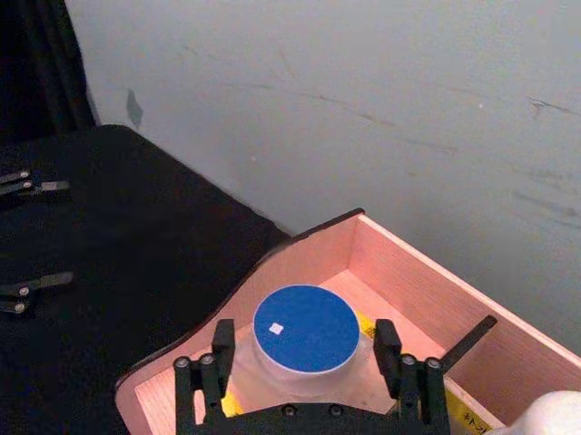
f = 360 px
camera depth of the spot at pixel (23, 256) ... 0.40 metres
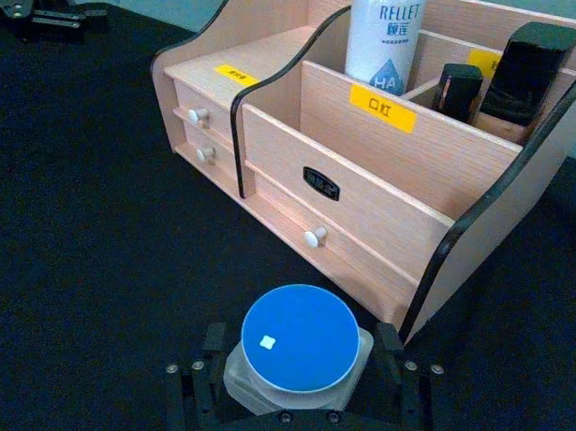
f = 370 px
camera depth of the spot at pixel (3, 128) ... 0.40 metres
